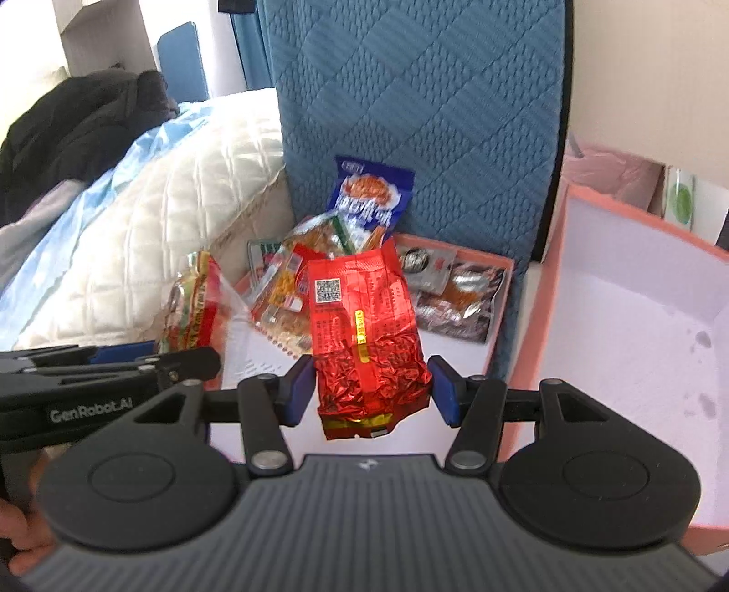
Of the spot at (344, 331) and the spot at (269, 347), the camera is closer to the spot at (344, 331).
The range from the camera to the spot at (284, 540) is 4 centimetres.
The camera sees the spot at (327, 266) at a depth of 16 centimetres.
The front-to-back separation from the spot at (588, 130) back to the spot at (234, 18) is 130 centimetres.
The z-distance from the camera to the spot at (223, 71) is 173 centimetres.
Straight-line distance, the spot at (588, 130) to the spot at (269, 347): 45 centimetres.
